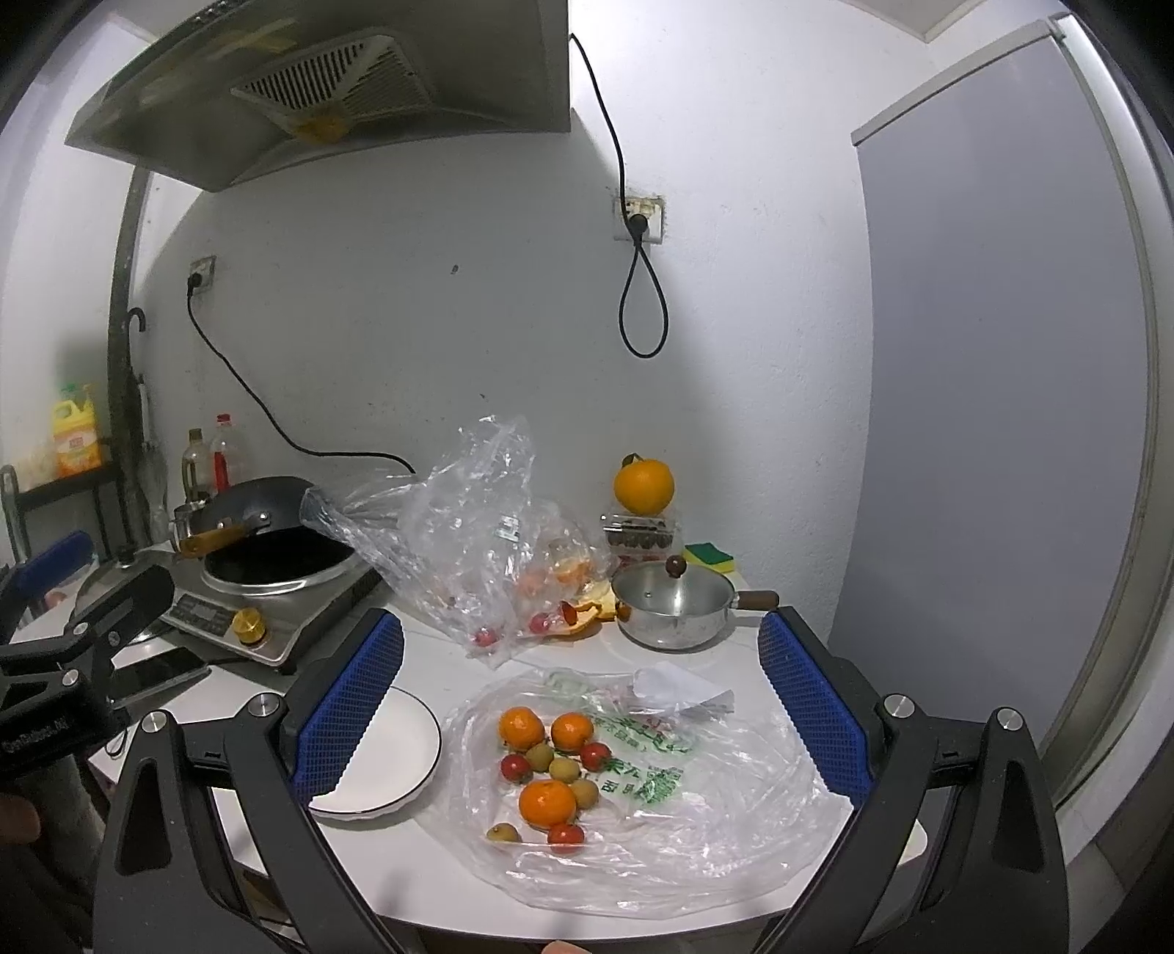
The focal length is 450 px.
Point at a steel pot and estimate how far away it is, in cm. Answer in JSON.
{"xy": [654, 614], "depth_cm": 53.0}
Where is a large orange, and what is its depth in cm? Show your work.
Position in the image: (646, 488)
Opposite edges: (618, 473), (671, 500)
Span in the image = √((671 - 618)² + (500 - 473)²) = 59 px
Physical span ≈ 9.5 cm
Depth = focal length · physical span / span in the image = 450 · 9.5 / 59 = 72.5 cm
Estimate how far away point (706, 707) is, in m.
0.383
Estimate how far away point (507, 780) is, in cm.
32.3
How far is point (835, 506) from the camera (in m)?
0.836
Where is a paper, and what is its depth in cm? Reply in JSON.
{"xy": [662, 687], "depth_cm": 38.2}
